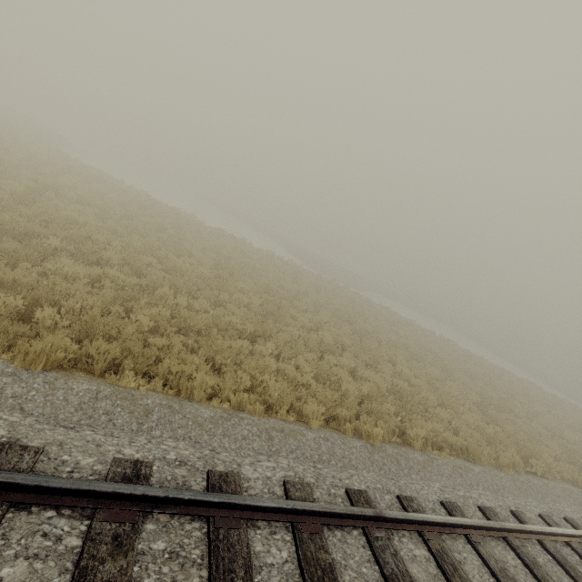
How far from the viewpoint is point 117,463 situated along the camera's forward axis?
315cm

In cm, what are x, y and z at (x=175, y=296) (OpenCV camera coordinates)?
(-358, 18, 905)

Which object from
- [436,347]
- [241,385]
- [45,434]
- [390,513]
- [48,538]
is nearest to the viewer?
[48,538]

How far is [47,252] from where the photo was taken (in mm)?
7910

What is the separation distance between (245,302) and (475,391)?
13.9m

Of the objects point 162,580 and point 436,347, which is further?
point 436,347

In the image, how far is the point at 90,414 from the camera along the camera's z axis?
3770mm

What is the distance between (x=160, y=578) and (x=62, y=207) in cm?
1291

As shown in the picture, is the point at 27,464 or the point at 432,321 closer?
the point at 27,464

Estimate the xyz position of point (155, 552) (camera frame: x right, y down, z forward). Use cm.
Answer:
(-123, 238, 265)

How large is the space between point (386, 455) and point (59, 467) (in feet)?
18.3

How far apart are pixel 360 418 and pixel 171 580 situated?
18.6 ft

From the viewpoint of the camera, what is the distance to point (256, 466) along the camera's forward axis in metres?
4.06

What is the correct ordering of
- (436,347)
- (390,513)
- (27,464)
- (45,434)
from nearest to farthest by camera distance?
(27,464)
(45,434)
(390,513)
(436,347)

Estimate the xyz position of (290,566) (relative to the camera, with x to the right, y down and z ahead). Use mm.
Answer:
(-5, 2913, 3082)

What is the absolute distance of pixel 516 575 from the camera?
450 cm

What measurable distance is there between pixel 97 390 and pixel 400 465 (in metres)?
5.75

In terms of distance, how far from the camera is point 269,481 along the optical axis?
3.93 m

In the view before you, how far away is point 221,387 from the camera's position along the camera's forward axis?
5.73 m

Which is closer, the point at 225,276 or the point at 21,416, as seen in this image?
the point at 21,416

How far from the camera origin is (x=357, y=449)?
18.9 feet

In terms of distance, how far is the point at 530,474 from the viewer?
30.8 ft

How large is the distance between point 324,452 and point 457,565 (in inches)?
89.9
